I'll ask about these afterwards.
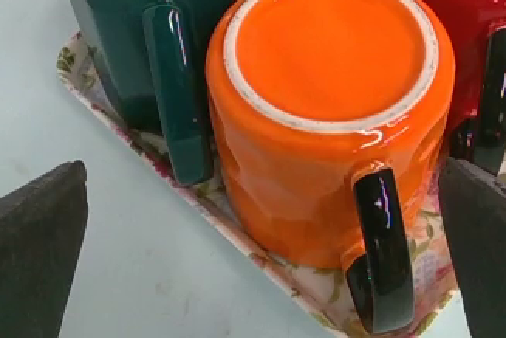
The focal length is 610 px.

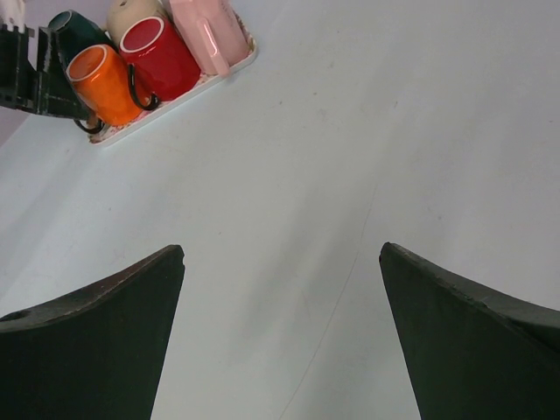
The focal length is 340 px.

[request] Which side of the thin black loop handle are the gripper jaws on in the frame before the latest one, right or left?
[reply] left
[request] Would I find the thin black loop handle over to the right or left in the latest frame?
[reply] left
